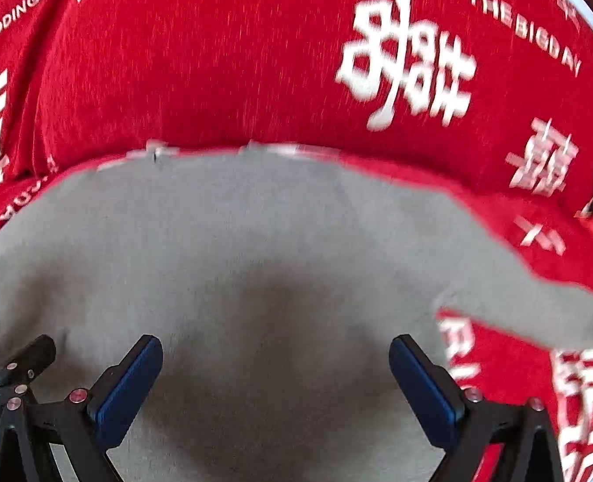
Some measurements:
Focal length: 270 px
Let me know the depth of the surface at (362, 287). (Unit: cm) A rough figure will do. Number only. 17
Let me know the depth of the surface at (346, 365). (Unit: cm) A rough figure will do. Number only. 14
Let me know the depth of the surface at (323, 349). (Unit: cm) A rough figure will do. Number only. 14
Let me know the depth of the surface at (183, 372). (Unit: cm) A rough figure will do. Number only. 12
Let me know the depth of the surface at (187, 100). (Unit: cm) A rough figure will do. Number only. 28
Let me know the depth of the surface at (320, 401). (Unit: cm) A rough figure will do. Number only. 12
